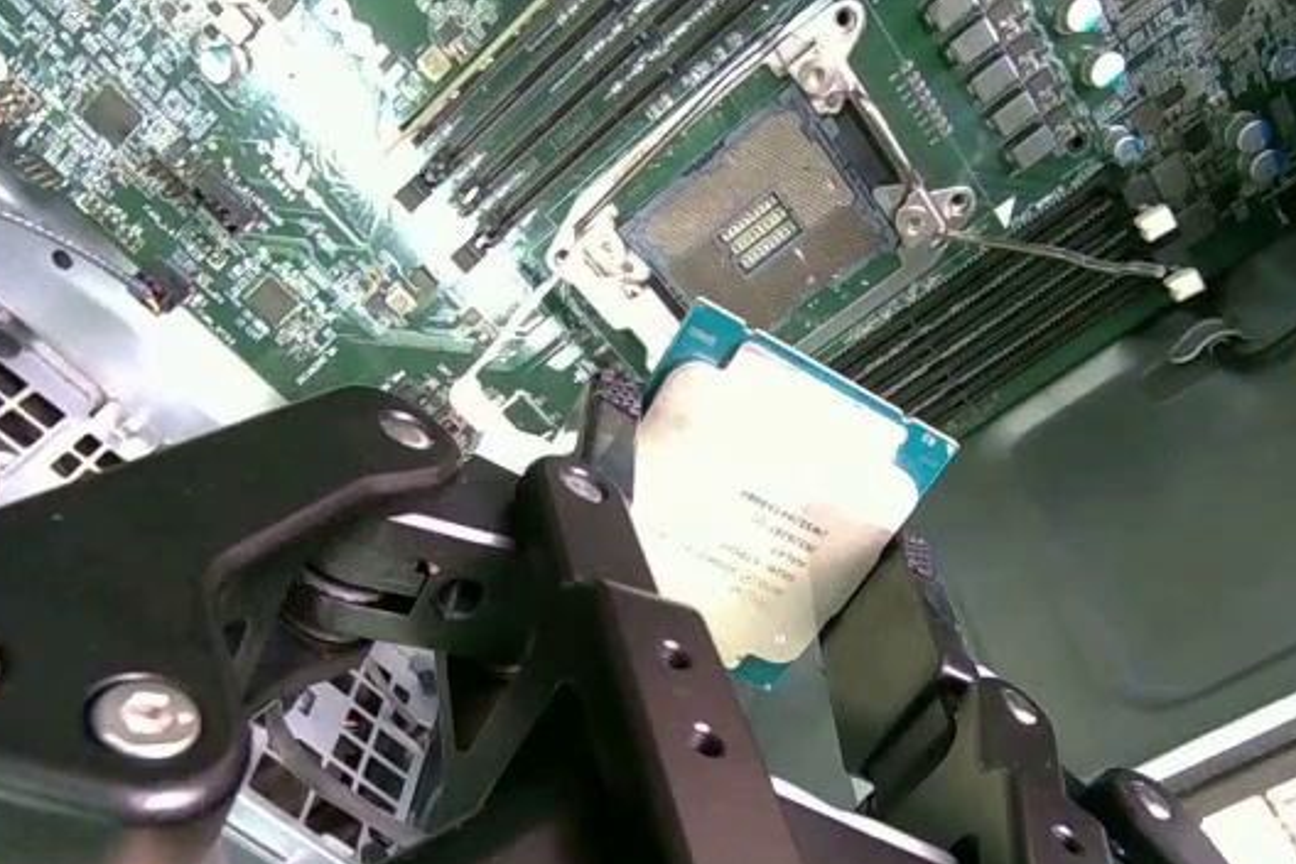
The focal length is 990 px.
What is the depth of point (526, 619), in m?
0.11
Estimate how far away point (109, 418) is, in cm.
31.5
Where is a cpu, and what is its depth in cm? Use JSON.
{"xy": [803, 494], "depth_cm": 14.3}
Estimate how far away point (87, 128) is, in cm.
25.5
